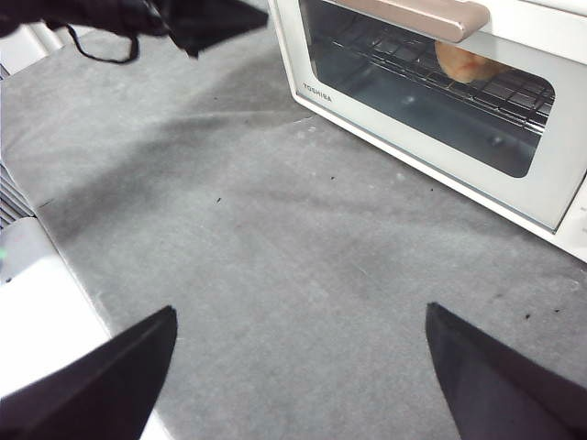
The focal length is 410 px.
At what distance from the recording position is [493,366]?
0.09 m

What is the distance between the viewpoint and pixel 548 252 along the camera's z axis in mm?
339

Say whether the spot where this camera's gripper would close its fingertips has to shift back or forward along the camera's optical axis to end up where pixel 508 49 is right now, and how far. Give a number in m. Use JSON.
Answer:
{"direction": "forward", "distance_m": 0.115}

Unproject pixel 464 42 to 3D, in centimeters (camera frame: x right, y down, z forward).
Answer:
(10.2, -11.0, 25.8)

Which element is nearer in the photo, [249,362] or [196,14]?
[249,362]

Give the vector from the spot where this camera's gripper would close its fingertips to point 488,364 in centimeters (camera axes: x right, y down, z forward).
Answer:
(3.8, 0.1, -3.6)

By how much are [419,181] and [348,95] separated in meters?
0.11

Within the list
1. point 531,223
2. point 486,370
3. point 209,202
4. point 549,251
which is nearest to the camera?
point 486,370

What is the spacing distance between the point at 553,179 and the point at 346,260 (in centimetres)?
17.0

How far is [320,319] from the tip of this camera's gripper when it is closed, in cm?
22.6

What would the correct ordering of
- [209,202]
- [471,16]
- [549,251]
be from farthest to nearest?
[209,202] → [549,251] → [471,16]

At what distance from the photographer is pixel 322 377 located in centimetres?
31.5

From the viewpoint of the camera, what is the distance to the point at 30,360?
0.37 metres

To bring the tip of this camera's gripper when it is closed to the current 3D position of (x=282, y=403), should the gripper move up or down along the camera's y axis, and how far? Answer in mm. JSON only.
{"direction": "down", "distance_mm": 109}

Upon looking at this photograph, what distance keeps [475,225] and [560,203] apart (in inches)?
3.45

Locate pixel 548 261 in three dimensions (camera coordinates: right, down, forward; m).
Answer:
(0.199, 0.035, 0.335)

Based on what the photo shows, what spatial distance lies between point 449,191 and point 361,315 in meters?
0.15

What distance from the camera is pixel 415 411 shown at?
29.0cm

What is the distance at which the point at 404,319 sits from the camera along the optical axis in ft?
1.08

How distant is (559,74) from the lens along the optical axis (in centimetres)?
22.5

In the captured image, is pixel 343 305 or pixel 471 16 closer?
pixel 471 16

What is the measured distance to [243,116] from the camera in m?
0.51

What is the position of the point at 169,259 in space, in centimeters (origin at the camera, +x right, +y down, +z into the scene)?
(-12.9, 4.0, 40.5)

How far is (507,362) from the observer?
86 mm

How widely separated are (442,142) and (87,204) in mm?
382

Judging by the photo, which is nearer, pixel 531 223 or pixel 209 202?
pixel 531 223

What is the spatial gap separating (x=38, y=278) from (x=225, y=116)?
27.2 cm
